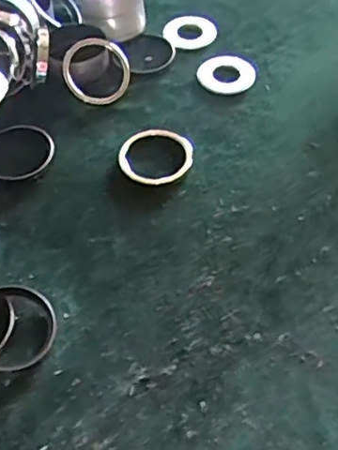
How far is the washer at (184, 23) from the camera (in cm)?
66.3
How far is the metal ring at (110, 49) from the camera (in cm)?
59.2
